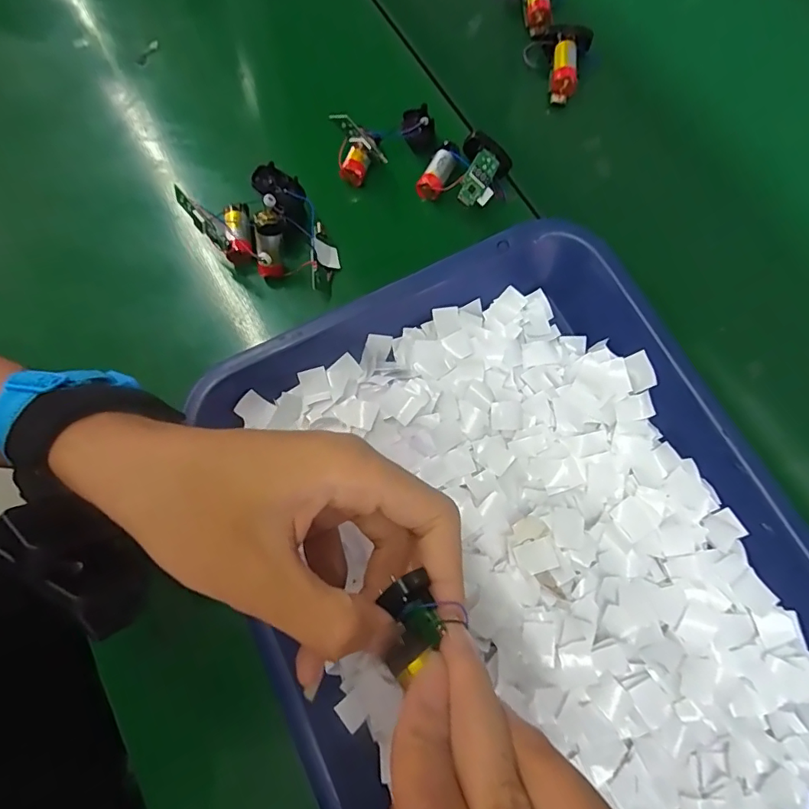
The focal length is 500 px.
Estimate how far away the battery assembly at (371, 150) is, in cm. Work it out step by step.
Edges: (337, 154), (435, 136)
Real span: about 6.2 cm
Span in the image = sqrt((435 - 337)^2 + (154 - 136)^2) = 100 px
Depth = focal length * real span / span in the image = 500 * 6.2 / 100 = 31.0 cm
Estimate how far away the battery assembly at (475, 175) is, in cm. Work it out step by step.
Edges: (479, 130), (433, 201)
Real span: about 5.3 cm
Span in the image = sqrt((479 - 433)^2 + (201 - 130)^2) = 85 px
Depth = focal length * real span / span in the image = 500 * 5.3 / 85 = 31.2 cm
